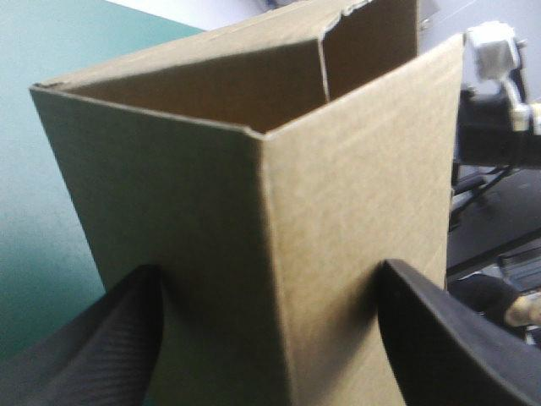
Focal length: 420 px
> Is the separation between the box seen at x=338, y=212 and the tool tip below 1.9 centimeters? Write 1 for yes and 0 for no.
0
